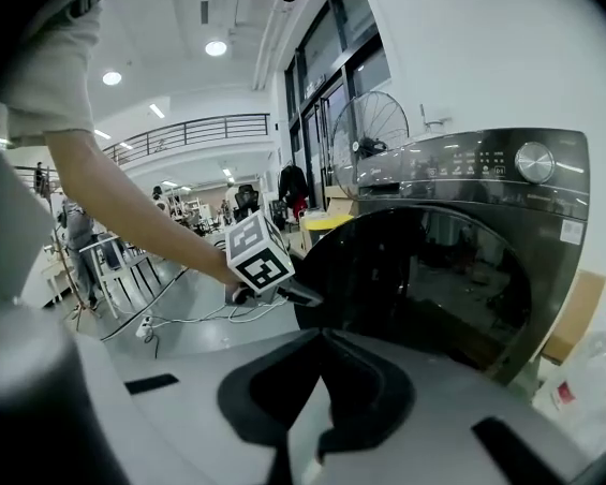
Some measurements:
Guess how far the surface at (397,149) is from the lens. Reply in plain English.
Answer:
It's 0.339 m away.
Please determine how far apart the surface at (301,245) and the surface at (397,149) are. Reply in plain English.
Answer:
It comes to 2.010 m.
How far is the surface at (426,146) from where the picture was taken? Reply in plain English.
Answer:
0.261 m from the camera.
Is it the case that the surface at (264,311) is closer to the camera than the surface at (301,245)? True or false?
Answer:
true
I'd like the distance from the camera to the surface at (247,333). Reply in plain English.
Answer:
0.926 m or so.
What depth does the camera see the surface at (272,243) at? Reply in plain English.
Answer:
Somewhere near 0.201 m.
